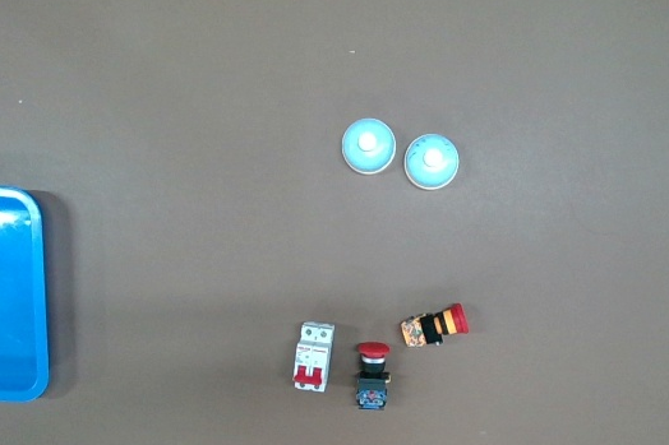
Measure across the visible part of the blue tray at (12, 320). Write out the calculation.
Real size ≈ 26.0 cm
Opposite edges: (12, 189), (12, 401)
Size in pixels = 401 - 189 = 212 px
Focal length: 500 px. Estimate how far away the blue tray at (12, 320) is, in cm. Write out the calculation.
Distance from the camera = focal length · real size / size in pixels = 500 · 26.0 / 212 = 61.3 cm
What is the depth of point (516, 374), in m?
0.62
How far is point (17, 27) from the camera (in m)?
0.58
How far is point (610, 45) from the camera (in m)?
0.57
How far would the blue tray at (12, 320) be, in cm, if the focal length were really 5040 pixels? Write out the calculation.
Distance from the camera = focal length · real size / size in pixels = 5040 · 26.0 / 212 = 618.1 cm
